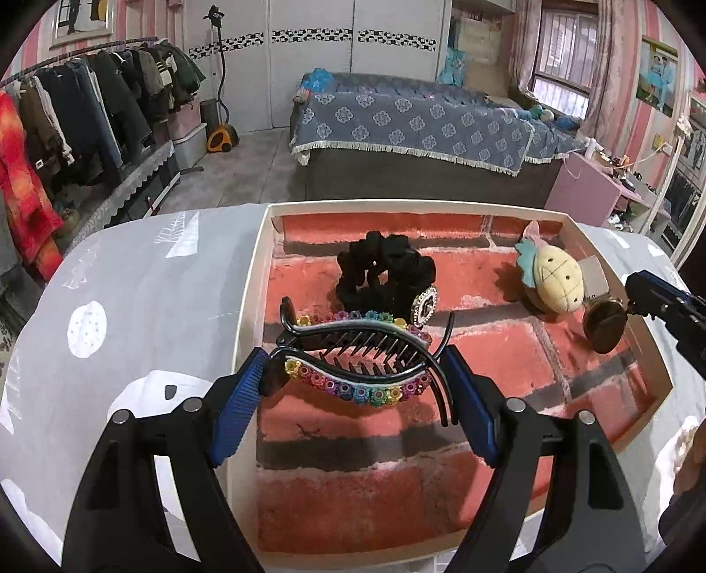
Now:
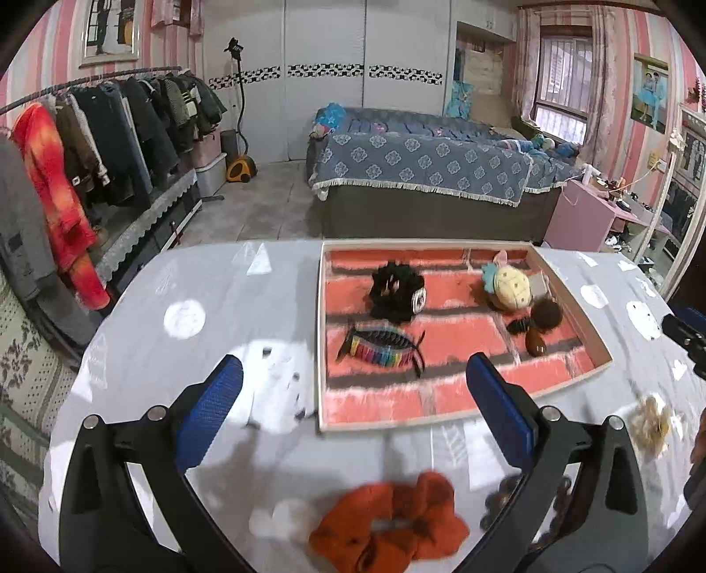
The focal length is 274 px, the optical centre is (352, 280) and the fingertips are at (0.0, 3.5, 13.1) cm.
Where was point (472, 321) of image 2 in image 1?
[505, 331]
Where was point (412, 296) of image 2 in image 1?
[415, 299]
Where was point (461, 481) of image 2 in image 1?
out of view
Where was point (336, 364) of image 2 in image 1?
[270, 412]
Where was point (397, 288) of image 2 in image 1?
[385, 280]
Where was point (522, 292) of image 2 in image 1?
[575, 289]
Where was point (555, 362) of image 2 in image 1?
[608, 390]
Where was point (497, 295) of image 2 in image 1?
[539, 290]
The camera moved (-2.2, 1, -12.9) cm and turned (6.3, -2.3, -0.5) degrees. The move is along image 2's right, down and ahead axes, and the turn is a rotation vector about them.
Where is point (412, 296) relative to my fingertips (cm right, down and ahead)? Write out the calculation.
In image 1: (415, 299)
Lens distortion: small
With the camera's turn undone = (415, 299) rotated by (-6.3, 2.3, 0.5) degrees = (427, 331)
Disparity in y = 331 - 296 = 35 px
Pixels from centre = 331 - 280 = 51 px
Depth = (focal length * move down - pixels from centre * move ahead) / disparity = (274 * 1 - 51 * (-12.9)) / 35 = (274 - (-657.9)) / 35 = 931.9 / 35 = 26.6 cm
Right of the camera = (x - centre x) * depth / focal length = (412 - 352) * 26.6 / 274 = 5.8 cm
Down from the camera = (y - centre y) * depth / focal length = (296 - 280) * 26.6 / 274 = 1.6 cm
From the fingertips = (right, down, depth) - fingertips = (5.8, 1.6, 26.6) - (0.0, 3.5, 13.1) = (5.8, -1.9, 13.5) cm
Between the fingers? no
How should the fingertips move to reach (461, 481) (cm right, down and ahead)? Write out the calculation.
In image 1: out of view, so can't triangulate
Depth by eye ~ 16.3 cm
Right of the camera ~ 8.8 cm
Down from the camera ~ 16.2 cm
From the fingertips = (right, down, depth) - fingertips = (8.8, 16.2, 16.3) - (0.0, 3.5, 13.1) = (8.8, 12.7, 3.2) cm
Between the fingers? no
